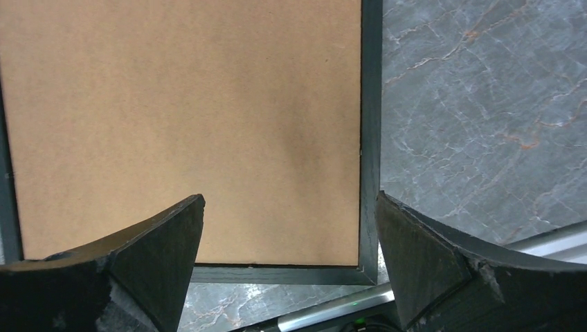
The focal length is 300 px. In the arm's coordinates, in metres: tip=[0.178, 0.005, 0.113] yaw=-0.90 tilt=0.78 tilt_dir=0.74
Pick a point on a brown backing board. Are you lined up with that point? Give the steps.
Brown backing board: at (176, 100)
Spot straight below the gripper: (299, 173)
Gap right in the image ≈ -0.105 m
Gap up in the image ≈ 0.062 m
Image right, in the arm's axes = (cos(yaw), sin(yaw)) = (cos(-0.90), sin(-0.90)) = (0.622, -0.783)
Image up, in the arm's axes = (-sin(yaw), cos(yaw)) = (0.783, 0.622)
Move = gap right * image right + gap up * image up = -0.105 * (0.622, -0.783) + 0.062 * (0.783, 0.622) = (-0.017, 0.121) m
New position = tip + move = (0.178, 0.005) + (-0.017, 0.121) = (0.161, 0.126) m
Distance to move = sqrt((-0.017)^2 + 0.121^2) = 0.122 m
Lined up (within 0.02 m)? 0.122 >= 0.02, so no
